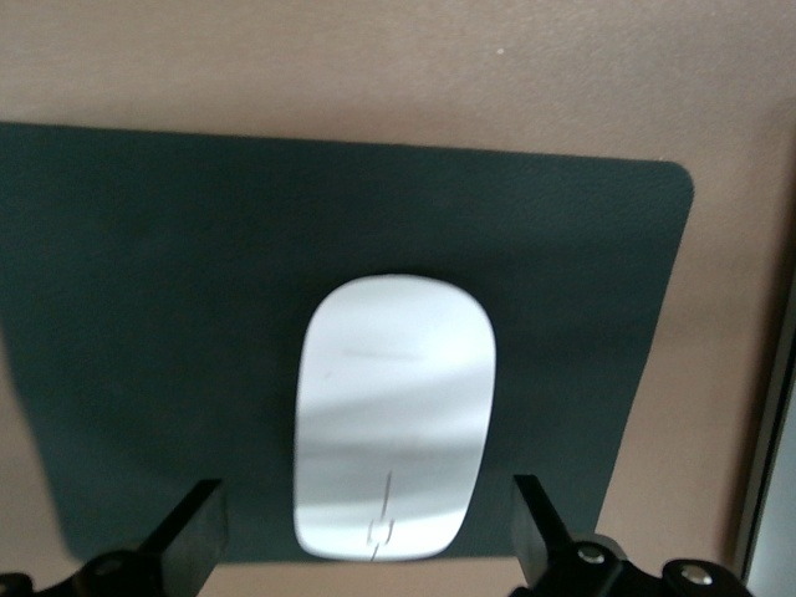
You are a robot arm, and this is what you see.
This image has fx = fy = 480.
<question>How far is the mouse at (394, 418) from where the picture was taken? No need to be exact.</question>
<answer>About 15 centimetres.</answer>
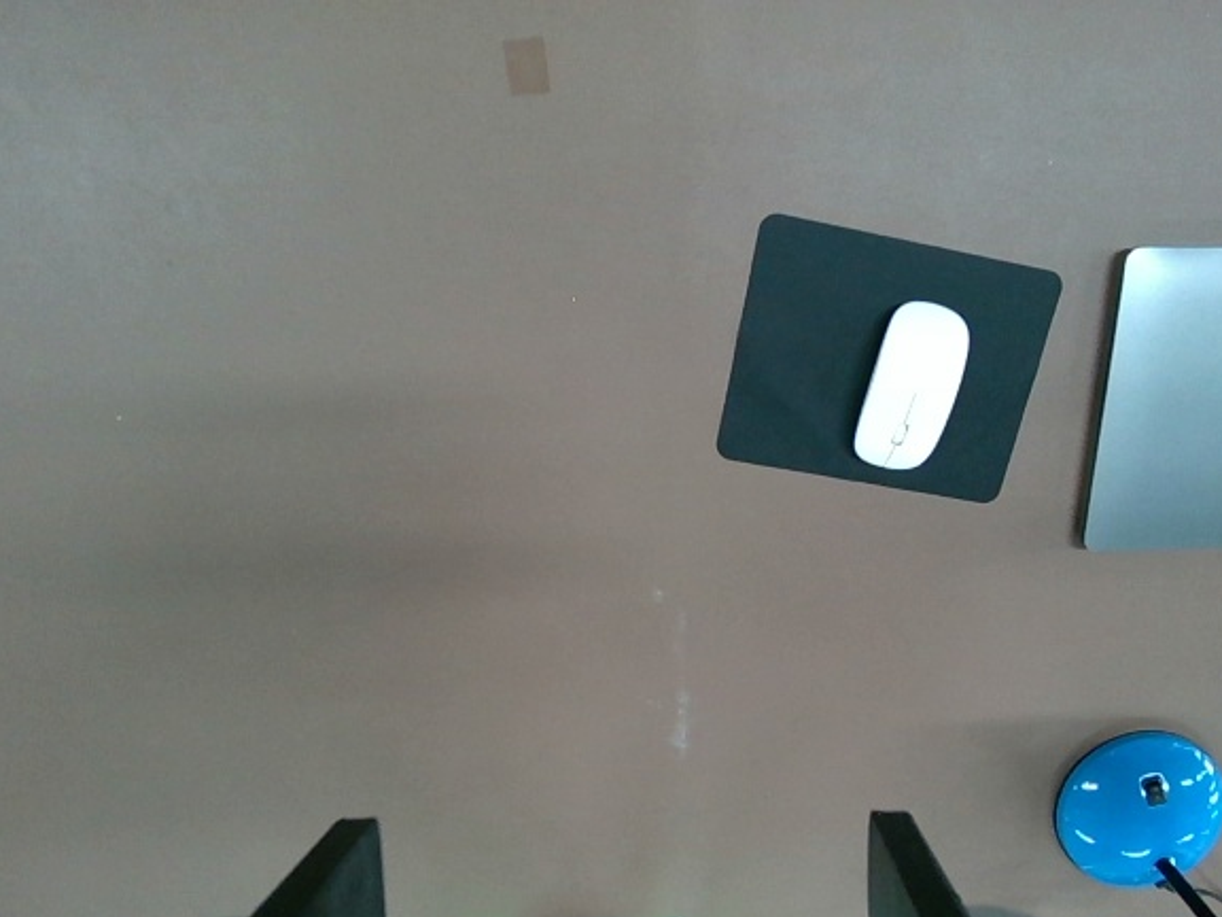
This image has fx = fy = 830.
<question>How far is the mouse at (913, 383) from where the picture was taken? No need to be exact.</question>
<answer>About 54 centimetres.</answer>
